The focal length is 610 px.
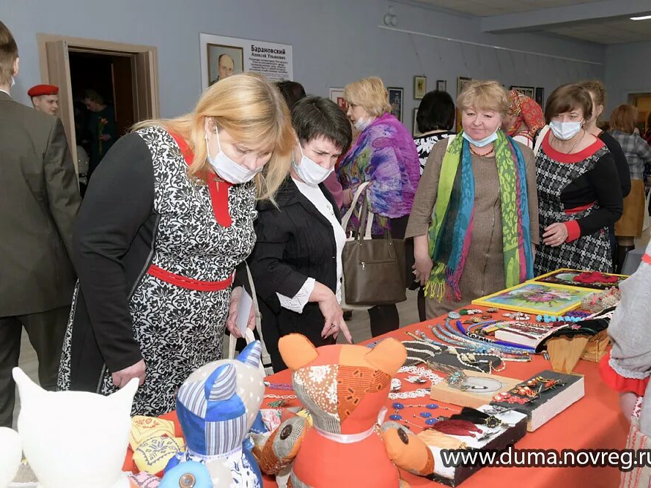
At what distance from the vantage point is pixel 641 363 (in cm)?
102

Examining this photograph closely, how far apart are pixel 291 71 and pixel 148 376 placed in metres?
5.23

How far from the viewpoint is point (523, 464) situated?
1.14 metres

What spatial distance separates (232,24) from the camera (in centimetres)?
576

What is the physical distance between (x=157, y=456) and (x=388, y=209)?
244cm

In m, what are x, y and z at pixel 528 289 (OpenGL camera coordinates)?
(0.75, -0.17, -2.26)

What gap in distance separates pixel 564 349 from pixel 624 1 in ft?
25.1

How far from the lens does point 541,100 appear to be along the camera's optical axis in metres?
10.5

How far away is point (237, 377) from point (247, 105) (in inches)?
29.1

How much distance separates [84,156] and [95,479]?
5211 millimetres

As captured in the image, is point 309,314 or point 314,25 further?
point 314,25

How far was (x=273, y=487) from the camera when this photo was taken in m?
1.06

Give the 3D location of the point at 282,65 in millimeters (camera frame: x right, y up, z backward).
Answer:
(-436, 1819, -6229)

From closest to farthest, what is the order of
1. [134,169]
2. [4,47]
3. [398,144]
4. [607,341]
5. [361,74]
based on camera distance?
[134,169], [607,341], [4,47], [398,144], [361,74]

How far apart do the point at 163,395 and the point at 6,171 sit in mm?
1121

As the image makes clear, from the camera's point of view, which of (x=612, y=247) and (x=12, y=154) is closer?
(x=12, y=154)

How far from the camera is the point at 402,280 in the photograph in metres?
2.79

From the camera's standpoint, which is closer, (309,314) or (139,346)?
(139,346)

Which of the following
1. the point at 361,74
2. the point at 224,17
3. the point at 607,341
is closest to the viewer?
the point at 607,341

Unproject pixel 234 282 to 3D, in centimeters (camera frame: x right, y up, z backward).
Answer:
(-27, -11, -179)

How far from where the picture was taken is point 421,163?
3696 mm

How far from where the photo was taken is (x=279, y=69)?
20.4 feet

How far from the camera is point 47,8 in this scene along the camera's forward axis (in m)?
4.47
